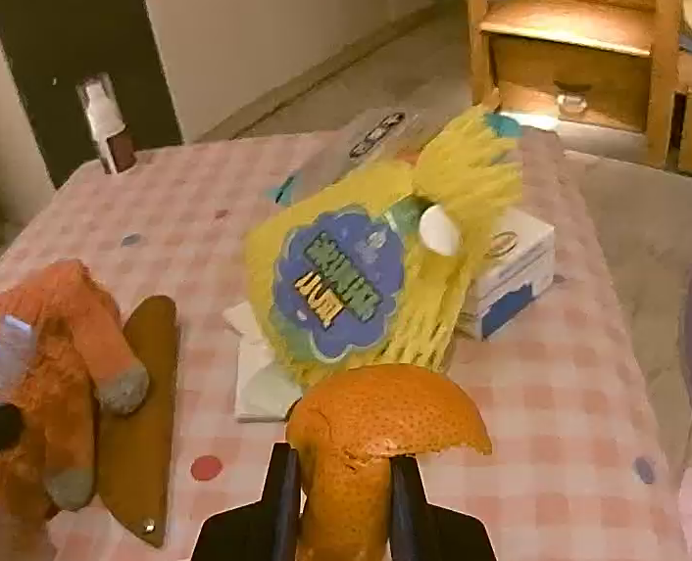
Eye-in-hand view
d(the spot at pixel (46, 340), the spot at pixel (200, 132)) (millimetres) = 1319
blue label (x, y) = (365, 270)
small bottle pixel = (105, 123)
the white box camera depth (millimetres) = 290
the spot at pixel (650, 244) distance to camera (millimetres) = 1029
